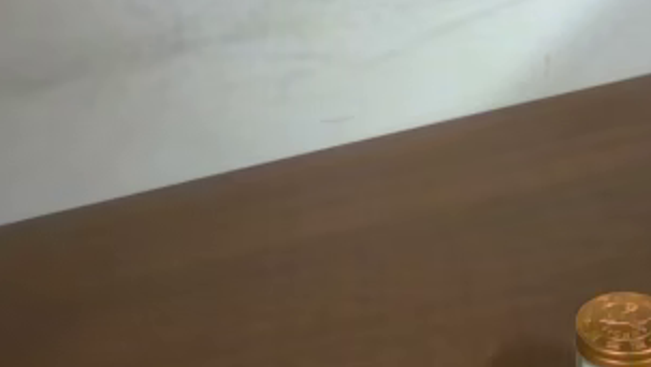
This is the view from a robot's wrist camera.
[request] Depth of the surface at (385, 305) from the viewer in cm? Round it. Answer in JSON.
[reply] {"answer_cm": 41}
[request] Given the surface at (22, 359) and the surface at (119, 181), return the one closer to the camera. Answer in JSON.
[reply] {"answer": "surface at (22, 359)"}
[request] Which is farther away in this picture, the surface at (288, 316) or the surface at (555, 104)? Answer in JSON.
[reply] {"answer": "surface at (555, 104)"}
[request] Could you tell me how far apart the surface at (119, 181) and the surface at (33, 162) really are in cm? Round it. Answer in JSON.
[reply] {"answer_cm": 8}
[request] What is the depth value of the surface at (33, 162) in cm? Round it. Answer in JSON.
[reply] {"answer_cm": 66}
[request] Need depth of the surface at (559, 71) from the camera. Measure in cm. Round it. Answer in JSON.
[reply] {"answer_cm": 61}
